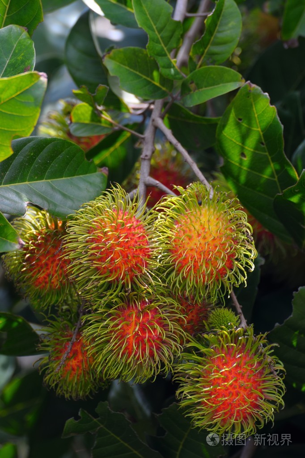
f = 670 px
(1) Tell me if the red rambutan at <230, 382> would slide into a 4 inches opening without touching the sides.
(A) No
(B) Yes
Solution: B
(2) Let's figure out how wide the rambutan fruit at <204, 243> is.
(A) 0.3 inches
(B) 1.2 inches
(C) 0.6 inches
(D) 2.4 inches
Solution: D
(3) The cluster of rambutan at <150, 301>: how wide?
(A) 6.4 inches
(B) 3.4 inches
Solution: A
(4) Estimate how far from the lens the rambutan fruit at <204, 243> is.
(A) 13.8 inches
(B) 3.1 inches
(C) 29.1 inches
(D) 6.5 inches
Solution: A
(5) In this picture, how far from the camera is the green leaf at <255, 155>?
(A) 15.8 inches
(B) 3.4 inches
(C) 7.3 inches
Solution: A
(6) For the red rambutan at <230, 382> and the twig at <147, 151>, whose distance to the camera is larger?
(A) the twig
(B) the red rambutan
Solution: A
